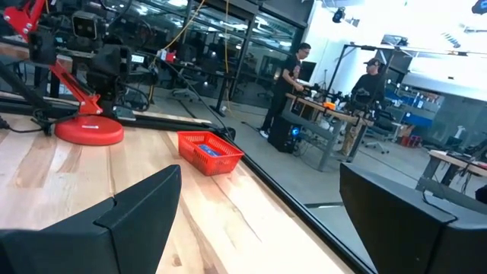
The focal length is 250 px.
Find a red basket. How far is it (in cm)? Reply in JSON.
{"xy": [211, 164], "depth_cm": 57.7}
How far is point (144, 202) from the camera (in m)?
0.075
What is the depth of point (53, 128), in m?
0.581
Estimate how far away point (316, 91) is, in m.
3.708
